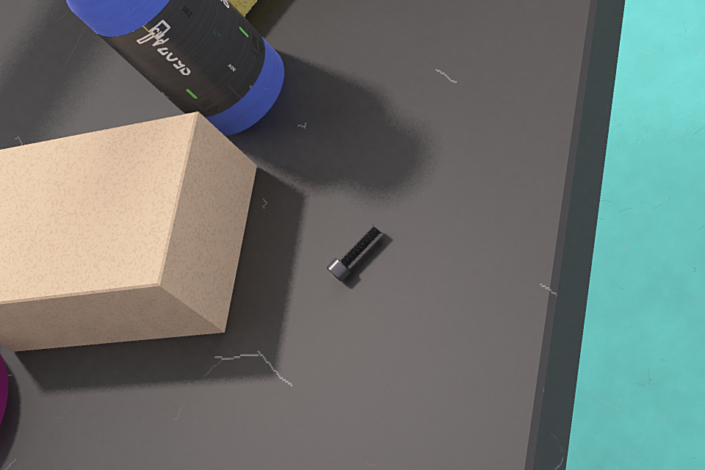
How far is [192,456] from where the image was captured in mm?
469

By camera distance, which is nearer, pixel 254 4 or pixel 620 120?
pixel 254 4

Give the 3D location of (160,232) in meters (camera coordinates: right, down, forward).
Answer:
(-0.069, -0.001, 0.467)

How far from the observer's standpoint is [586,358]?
49.54 inches

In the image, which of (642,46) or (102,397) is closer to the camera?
(102,397)

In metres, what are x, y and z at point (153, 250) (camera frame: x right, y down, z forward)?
(-0.071, 0.006, 0.465)

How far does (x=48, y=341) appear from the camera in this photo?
0.522 m

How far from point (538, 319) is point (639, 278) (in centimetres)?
87.3

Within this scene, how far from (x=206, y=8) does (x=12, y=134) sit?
16.1 centimetres

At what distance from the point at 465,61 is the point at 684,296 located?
804mm

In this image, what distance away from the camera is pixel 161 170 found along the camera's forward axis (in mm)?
482

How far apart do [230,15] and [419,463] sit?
195mm

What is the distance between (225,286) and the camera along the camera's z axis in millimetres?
491

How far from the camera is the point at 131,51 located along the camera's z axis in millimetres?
491

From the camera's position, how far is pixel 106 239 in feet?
1.573

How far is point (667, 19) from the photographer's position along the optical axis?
55.01 inches

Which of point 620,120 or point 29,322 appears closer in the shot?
point 29,322

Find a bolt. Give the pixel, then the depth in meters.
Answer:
(353, 253), 0.469 meters
